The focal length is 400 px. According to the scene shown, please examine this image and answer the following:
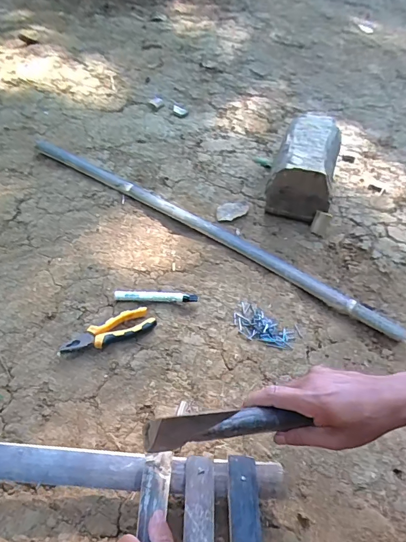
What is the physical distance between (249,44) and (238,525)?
1.820 meters

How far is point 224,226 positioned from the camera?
2.896ft

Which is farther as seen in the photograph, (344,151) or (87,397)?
(344,151)

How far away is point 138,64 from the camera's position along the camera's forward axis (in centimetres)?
154.8

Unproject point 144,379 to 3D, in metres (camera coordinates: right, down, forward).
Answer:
(-0.088, 0.164, 0.580)

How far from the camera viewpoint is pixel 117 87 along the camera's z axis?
4.517 feet

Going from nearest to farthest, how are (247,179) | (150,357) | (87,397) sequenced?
1. (87,397)
2. (150,357)
3. (247,179)

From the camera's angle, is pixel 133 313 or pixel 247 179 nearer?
pixel 133 313

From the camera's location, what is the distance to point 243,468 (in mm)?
452

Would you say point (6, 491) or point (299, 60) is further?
point (299, 60)

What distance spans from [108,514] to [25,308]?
0.361 m

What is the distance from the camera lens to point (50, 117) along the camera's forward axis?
1149 mm

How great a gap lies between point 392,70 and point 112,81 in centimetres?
108.9

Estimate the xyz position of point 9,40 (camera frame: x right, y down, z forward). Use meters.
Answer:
(-0.734, -0.852, 1.564)

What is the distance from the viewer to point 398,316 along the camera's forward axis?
0.770 meters

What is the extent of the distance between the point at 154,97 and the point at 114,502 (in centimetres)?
121.6

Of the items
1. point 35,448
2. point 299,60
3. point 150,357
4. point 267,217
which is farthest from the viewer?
point 299,60

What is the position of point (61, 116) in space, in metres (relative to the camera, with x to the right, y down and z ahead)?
(-0.403, -0.428, 1.158)

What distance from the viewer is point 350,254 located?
854 mm

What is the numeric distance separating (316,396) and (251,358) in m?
0.250

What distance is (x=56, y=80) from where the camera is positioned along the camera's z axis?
4.444 ft

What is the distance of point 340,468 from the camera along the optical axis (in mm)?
519

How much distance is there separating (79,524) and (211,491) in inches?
6.49
